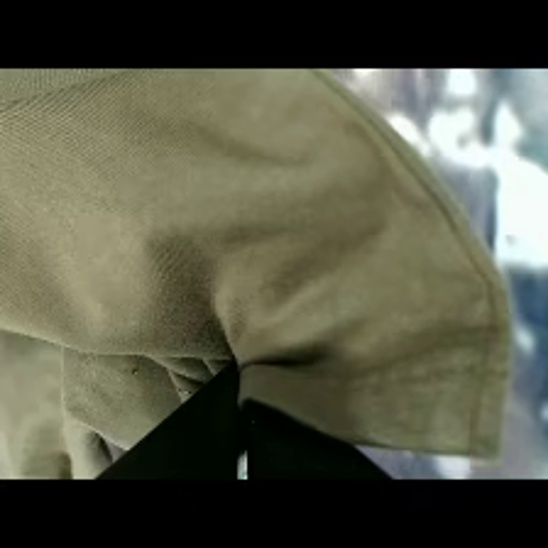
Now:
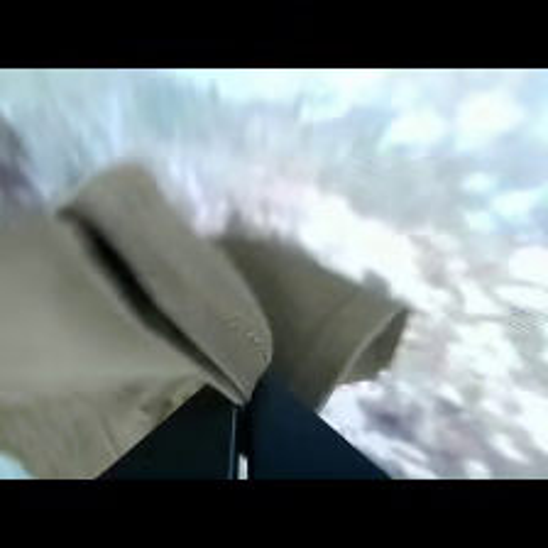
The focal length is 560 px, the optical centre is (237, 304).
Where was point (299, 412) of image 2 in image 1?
on the gripper
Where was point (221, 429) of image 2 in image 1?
on the gripper
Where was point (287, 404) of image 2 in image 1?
on the gripper
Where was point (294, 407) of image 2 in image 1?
on the gripper
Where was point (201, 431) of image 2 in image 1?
on the gripper
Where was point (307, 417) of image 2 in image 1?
on the gripper
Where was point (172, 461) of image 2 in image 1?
on the gripper
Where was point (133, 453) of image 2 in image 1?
on the gripper
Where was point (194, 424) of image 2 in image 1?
on the gripper
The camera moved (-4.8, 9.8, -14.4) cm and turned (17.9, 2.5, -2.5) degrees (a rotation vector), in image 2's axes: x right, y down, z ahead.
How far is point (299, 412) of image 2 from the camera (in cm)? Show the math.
Same point in image 1: it moves with the camera, so can't triangulate
Estimated depth: about 15.3 cm
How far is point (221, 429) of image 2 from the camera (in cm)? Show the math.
Same point in image 1: it moves with the camera, so can't triangulate
Estimated depth: about 14.5 cm
